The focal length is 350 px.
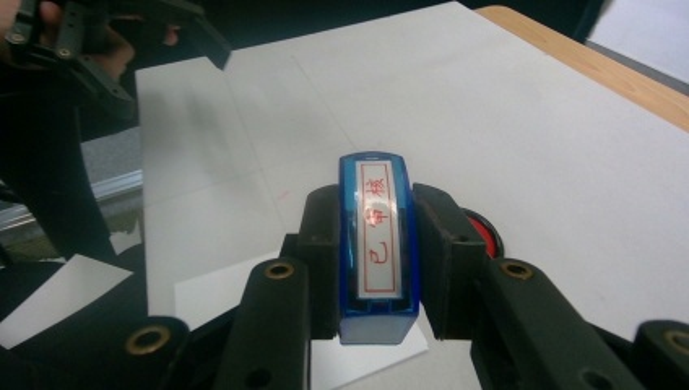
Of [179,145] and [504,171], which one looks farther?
[179,145]

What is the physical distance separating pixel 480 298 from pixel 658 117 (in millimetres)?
425

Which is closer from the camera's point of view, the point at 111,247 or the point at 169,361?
the point at 169,361

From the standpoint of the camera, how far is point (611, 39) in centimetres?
148.6

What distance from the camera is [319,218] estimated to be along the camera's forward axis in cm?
8.5

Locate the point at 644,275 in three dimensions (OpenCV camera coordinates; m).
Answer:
(0.210, 0.057, 0.245)

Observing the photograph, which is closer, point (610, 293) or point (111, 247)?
point (610, 293)

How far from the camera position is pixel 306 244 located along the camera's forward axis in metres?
0.07

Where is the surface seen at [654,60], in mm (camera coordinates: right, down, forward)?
(1258, -541, 1424)

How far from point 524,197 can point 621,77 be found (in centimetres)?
28.7

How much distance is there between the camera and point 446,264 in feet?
0.24

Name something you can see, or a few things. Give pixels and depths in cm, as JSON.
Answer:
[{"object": "stamp", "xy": [377, 244], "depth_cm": 8.6}]

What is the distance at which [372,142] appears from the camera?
0.35 meters

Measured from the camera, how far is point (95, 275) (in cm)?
29.8

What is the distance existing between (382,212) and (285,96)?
0.35 metres

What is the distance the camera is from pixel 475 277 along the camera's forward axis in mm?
74

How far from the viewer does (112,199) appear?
1223 millimetres

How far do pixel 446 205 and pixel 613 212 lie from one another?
27.3 centimetres
